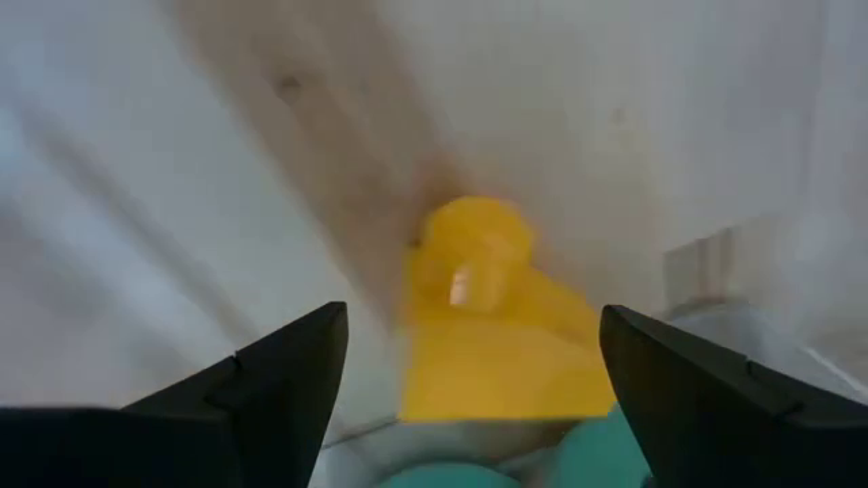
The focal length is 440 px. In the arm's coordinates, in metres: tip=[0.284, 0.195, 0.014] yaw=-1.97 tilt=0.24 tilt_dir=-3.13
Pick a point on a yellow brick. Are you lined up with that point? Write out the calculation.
Yellow brick: at (495, 326)
Going straight down, the gripper lands at: (475, 320)
Offset right in the picture ≈ 0.005 m
Offset up in the picture ≈ -0.001 m
Picture right, in the arm's axes = (cos(yaw), sin(yaw)) = (cos(-1.97), sin(-1.97)) = (-0.389, -0.921)
Picture up, in the arm's axes = (-sin(yaw), cos(yaw)) = (0.921, -0.389)
Move = offset right × picture right + offset up × picture up = 0.005 × (-0.389, -0.921) + (-0.001) × (0.921, -0.389) = (-0.003, -0.004) m
Target = tip + move = (0.284, 0.195) + (-0.003, -0.004) = (0.281, 0.191) m
Length of the move = √((-0.003)² + (-0.004)²) = 0.005 m
Lined up (within 0.02 m)? 0.005 < 0.02, so yes
